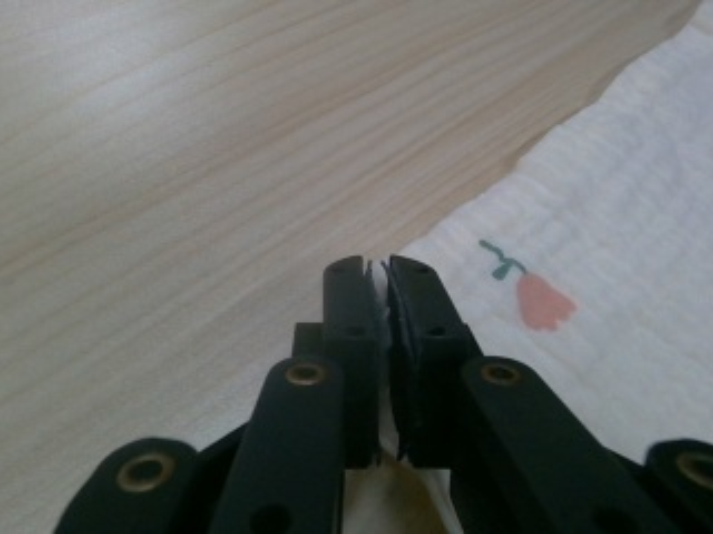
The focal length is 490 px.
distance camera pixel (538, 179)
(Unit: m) about 0.149 m
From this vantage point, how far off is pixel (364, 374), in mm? about 76 mm
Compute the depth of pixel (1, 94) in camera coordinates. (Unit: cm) about 13.3 cm
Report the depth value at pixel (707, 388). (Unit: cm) about 12.0 cm
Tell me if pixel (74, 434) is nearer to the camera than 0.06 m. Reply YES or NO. NO
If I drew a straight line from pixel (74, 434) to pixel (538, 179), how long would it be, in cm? about 13.8 cm
